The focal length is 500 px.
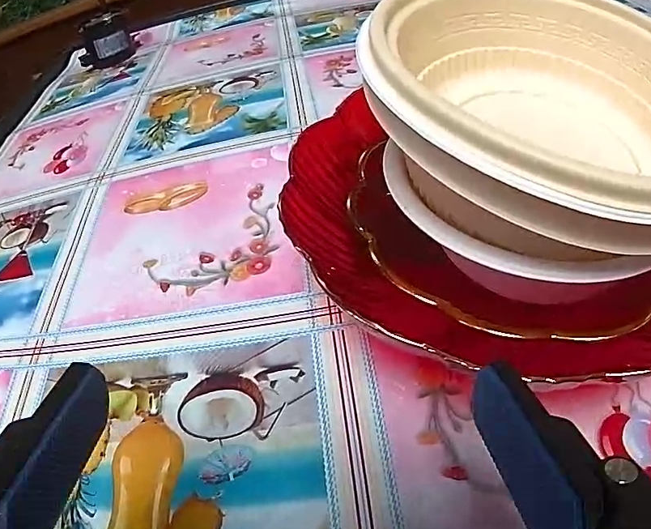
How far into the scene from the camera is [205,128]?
1.146 ft

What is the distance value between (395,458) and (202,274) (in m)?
0.131

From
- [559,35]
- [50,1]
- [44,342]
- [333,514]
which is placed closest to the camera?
[333,514]

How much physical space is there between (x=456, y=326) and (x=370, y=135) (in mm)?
120

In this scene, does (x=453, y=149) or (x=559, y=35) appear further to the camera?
(x=559, y=35)

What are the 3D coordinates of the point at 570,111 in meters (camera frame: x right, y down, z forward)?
(0.110, -0.066, 0.196)

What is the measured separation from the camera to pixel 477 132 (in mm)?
114

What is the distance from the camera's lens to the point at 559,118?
7.58 inches

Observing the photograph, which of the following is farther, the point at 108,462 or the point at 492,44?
the point at 492,44

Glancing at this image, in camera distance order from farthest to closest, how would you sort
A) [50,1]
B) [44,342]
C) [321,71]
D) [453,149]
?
1. [50,1]
2. [321,71]
3. [44,342]
4. [453,149]

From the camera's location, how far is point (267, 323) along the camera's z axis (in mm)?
209

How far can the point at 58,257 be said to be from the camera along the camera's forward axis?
26.4 centimetres

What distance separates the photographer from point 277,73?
15.94 inches

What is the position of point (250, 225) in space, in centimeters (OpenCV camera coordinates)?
(-3.9, -2.0, 25.9)

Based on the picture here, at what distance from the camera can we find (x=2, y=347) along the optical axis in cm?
21.7

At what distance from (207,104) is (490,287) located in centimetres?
29.7

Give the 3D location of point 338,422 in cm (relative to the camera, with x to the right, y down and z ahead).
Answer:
(0.5, 5.6, 17.1)

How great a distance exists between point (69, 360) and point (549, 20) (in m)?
0.271

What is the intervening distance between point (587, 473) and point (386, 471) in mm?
92

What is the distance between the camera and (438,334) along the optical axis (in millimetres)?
151

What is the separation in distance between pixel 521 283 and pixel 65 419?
0.134 meters

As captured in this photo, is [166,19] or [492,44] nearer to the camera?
[492,44]

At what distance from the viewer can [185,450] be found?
16.9 cm
